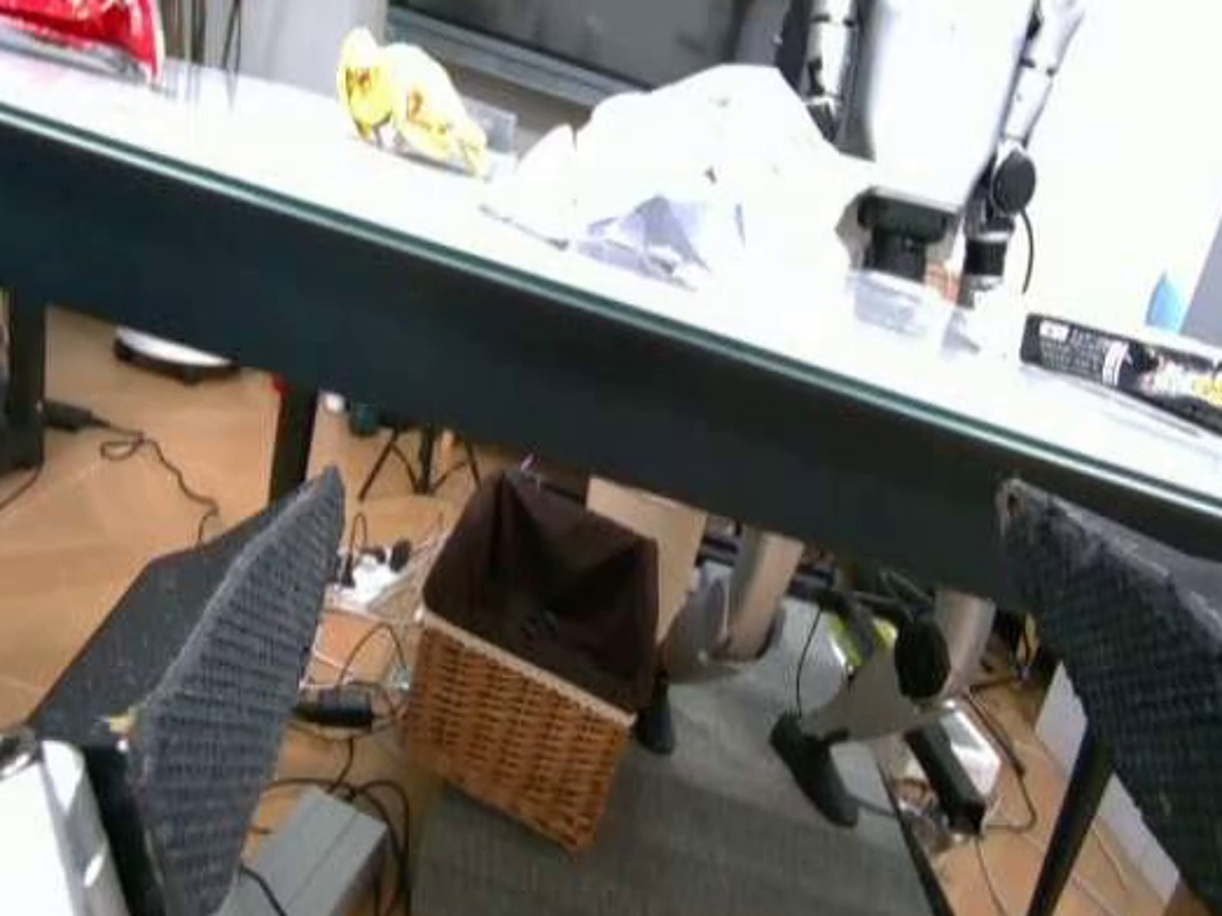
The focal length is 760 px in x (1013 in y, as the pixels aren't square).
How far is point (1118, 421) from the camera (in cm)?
32.8
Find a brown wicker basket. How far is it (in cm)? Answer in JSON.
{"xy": [519, 737], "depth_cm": 103.9}
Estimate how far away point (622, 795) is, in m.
1.191
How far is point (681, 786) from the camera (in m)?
1.252
